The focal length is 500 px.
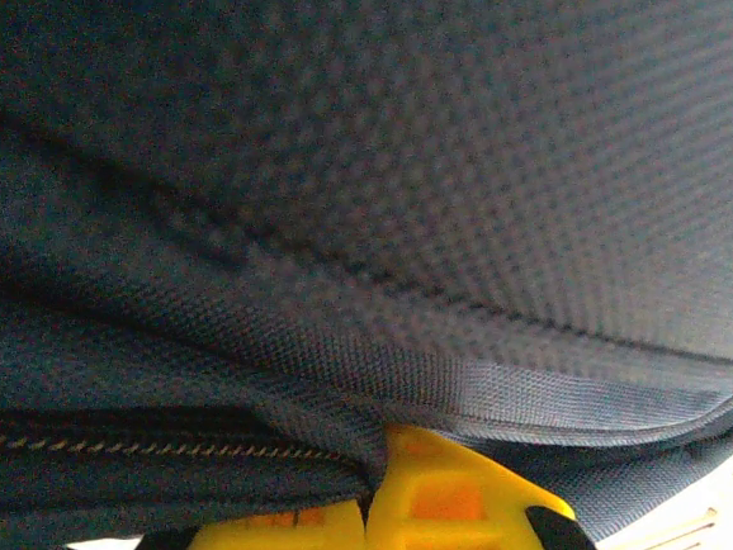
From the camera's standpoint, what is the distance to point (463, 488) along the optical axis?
72 millimetres

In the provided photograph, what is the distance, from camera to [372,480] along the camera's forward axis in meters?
0.070

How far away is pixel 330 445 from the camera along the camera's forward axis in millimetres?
65

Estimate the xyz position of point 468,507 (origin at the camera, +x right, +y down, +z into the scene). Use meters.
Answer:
(0.014, 0.033, 0.071)

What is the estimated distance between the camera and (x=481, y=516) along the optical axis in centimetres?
6.5

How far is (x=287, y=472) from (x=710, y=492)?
0.632 metres

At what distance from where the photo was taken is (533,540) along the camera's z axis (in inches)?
2.27

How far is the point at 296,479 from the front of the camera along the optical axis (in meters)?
0.061

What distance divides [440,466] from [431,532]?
0.015 m

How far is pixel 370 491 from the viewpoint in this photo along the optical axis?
69mm

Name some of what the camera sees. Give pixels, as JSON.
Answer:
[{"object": "zipper", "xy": [136, 446]}]

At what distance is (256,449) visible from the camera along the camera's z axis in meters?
0.060

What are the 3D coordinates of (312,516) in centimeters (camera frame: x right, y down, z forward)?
(-0.7, 3.0, 6.2)
